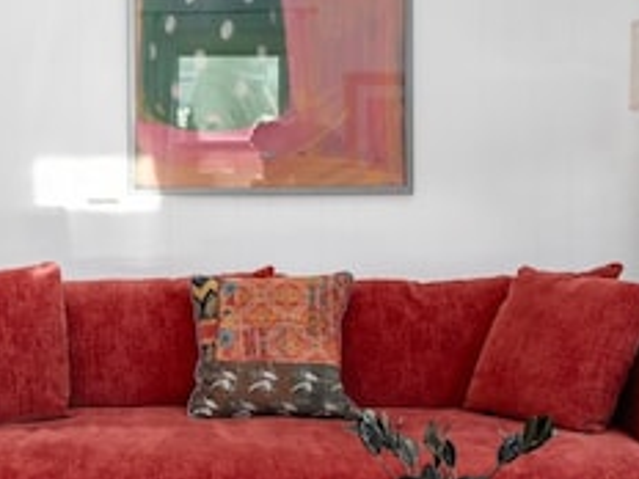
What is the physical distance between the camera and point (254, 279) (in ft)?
12.7

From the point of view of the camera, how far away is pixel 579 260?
4.35 metres

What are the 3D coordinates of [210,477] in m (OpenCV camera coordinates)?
(-0.27, 0.59, 3.17)

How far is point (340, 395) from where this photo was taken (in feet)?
12.2

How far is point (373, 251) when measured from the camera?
4341mm

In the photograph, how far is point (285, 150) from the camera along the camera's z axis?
4.31 m

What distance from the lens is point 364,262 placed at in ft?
14.3

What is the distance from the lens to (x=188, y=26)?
14.1ft

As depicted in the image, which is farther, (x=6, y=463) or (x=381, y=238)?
(x=381, y=238)

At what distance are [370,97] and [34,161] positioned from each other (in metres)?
1.15

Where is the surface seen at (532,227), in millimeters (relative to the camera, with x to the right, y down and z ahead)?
(719, -42, 4352)

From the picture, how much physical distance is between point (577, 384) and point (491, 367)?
31 cm

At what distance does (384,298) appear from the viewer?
3997mm

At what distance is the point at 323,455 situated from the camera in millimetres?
3240

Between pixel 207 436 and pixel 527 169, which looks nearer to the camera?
pixel 207 436

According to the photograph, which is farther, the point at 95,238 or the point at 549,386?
the point at 95,238

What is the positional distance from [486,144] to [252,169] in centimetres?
80

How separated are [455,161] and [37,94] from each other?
4.70ft

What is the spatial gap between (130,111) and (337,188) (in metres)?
0.74

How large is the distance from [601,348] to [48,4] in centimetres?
214

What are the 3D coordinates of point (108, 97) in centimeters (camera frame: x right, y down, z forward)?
(-71, -48, 430)
